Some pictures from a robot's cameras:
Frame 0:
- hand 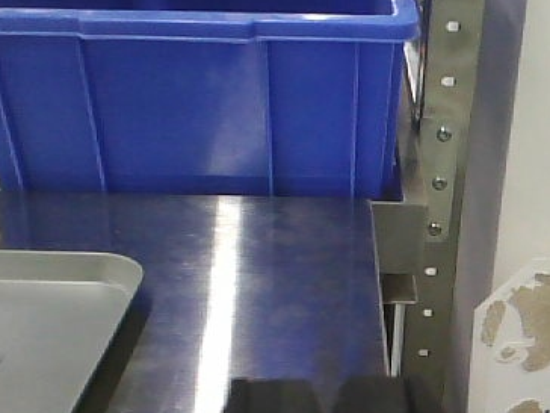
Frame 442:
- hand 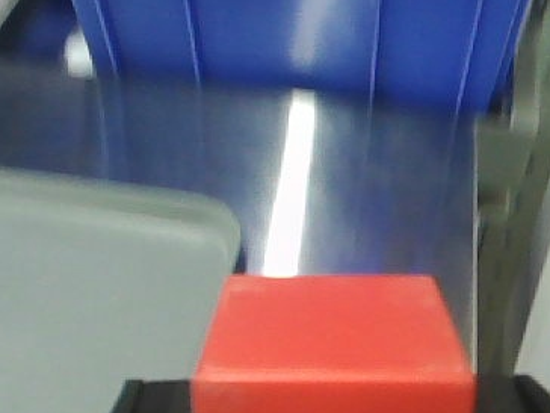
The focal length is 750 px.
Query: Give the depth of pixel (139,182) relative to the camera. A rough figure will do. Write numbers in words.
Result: Forty-nine centimetres
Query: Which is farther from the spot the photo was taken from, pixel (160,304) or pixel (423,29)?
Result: Pixel (423,29)
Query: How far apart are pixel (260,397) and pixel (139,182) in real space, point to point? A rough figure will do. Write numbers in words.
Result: Forty-two centimetres
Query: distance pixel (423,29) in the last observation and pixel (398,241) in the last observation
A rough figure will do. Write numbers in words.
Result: Sixteen centimetres
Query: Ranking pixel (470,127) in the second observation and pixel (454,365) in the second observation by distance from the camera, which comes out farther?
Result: Pixel (470,127) in the second observation
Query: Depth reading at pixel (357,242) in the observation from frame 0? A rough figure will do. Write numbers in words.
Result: Fifty-one centimetres
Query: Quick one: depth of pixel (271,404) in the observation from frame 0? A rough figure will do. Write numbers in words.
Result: Ten centimetres
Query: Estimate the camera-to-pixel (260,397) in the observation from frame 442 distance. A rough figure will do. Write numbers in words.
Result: Eight centimetres
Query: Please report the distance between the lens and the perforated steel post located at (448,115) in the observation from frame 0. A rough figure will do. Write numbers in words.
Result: Sixty-nine centimetres
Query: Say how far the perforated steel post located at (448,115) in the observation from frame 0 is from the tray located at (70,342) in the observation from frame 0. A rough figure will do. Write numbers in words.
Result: Forty-three centimetres
